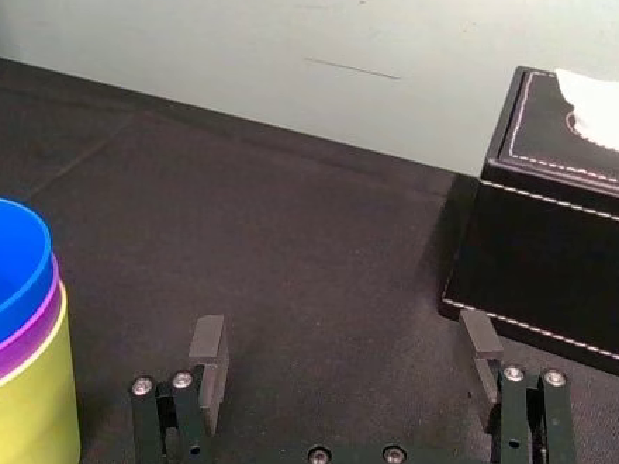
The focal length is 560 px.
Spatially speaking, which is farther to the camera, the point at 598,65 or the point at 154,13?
the point at 154,13

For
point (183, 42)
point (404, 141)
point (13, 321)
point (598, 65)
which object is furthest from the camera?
point (183, 42)

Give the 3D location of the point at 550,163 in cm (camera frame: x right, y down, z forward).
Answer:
(10.3, -2.9, 23.5)

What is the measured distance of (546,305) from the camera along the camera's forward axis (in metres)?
0.262

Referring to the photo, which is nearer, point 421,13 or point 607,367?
point 607,367

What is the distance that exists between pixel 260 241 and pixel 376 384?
115 millimetres

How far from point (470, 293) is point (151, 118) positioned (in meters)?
0.287

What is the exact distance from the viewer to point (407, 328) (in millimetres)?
285

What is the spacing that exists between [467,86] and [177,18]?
0.389 metres

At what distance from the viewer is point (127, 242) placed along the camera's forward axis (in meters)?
0.321

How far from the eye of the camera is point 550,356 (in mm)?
277

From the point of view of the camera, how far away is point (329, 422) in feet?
0.786

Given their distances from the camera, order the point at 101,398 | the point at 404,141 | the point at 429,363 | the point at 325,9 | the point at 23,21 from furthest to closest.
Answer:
1. the point at 23,21
2. the point at 404,141
3. the point at 325,9
4. the point at 429,363
5. the point at 101,398

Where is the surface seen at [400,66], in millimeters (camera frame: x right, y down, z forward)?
(107, -195, 644)

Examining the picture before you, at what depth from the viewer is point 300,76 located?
703mm

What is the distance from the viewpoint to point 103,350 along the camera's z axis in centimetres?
26.0

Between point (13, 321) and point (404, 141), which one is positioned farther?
point (404, 141)

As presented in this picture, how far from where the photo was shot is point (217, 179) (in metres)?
0.377

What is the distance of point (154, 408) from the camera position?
156 millimetres

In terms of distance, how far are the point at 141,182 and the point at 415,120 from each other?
15.91 inches

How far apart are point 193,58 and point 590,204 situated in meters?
0.638

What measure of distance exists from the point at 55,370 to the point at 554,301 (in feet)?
0.695

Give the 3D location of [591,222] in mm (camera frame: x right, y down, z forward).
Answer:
(117, -4, 229)
